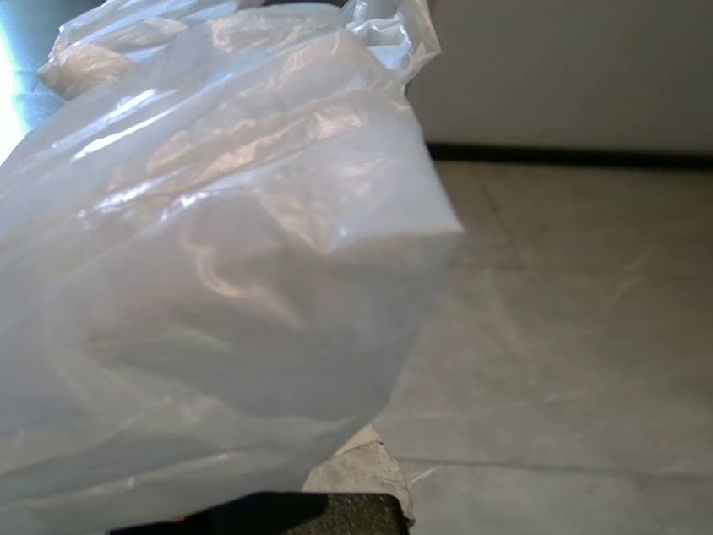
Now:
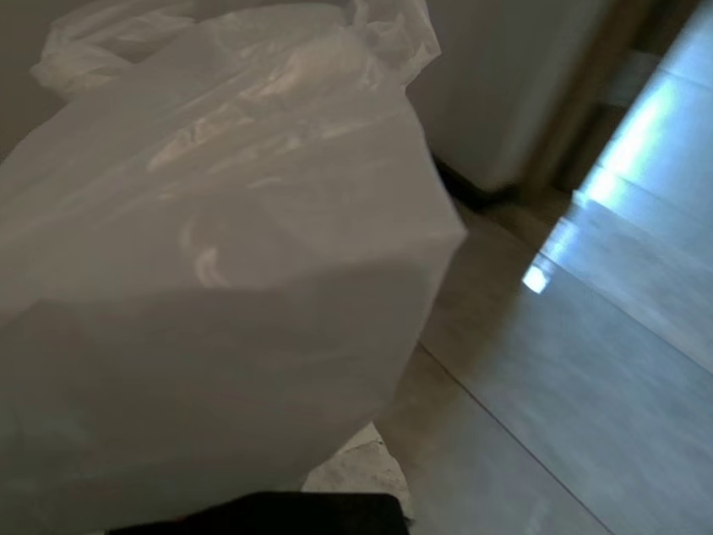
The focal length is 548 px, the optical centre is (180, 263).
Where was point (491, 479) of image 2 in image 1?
[388, 412]
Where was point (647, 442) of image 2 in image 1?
[513, 361]
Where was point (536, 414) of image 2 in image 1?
[423, 351]
